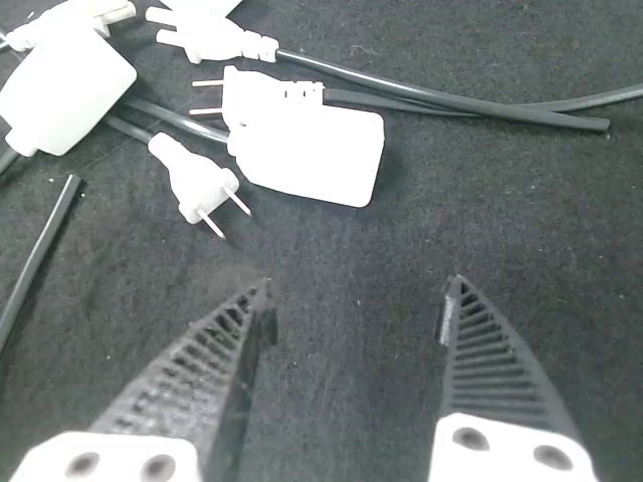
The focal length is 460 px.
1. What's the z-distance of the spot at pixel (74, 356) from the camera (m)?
0.170
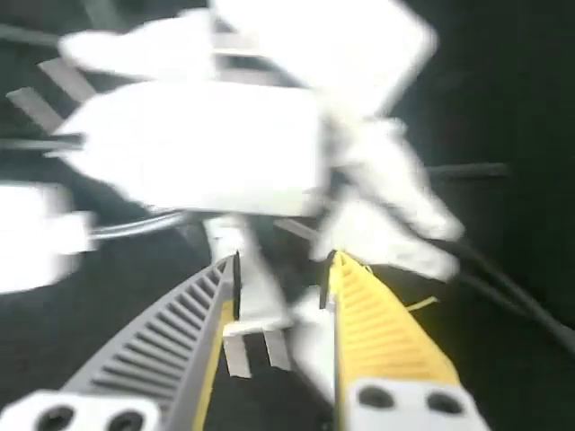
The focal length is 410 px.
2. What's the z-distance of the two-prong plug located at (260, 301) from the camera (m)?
0.132
